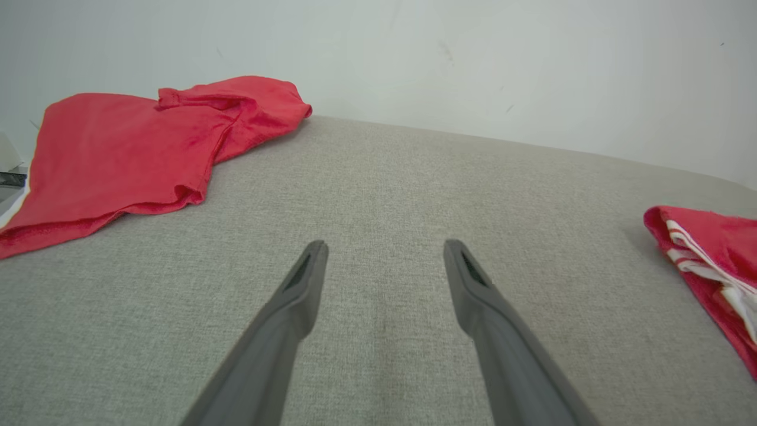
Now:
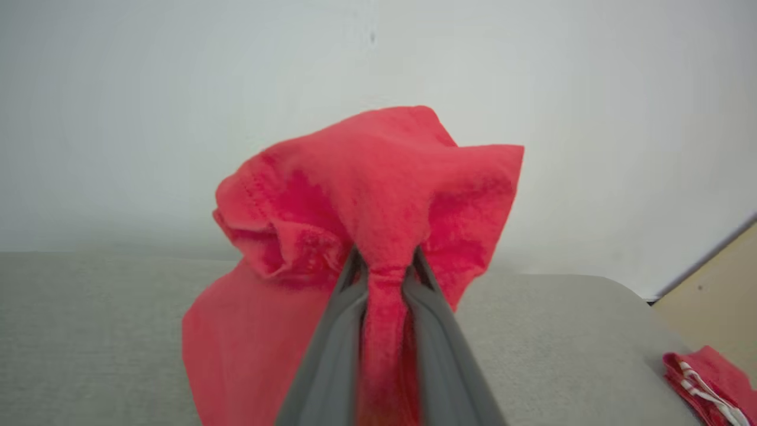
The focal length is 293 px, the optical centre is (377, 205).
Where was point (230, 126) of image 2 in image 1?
[326, 31]
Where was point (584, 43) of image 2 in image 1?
out of view
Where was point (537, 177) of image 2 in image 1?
[598, 63]
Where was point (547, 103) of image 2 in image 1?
out of view
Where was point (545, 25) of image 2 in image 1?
out of view
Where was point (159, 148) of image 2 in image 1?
[278, 56]
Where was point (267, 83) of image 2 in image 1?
out of view
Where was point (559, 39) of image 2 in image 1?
out of view
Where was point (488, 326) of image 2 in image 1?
[543, 150]
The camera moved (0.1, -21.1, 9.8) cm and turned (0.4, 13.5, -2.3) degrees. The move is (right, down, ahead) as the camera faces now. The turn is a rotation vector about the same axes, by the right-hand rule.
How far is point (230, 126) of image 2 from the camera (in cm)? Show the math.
Same point in image 1: (326, 31)
Lens distortion: small
Without the rotation = (326, 31) rotated by (-0.4, -13.5, 2.3) degrees = (259, 18)
Parallax in y = 18 - 126 = -108 px
Pixels from centre = 18 - 205 = -187 px
Depth = (focal length * move down - pixels from centre * move ahead) / parallax = (293 * (-21.1) - (-187) * 9.8) / (-108) = (-6182.3 - (-1832.6)) / (-108) = -4349.7 / (-108) = 40.3 cm
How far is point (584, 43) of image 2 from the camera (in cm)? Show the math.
Same point in image 1: out of view, so can't triangulate
Depth by eye ~ 41.3 cm
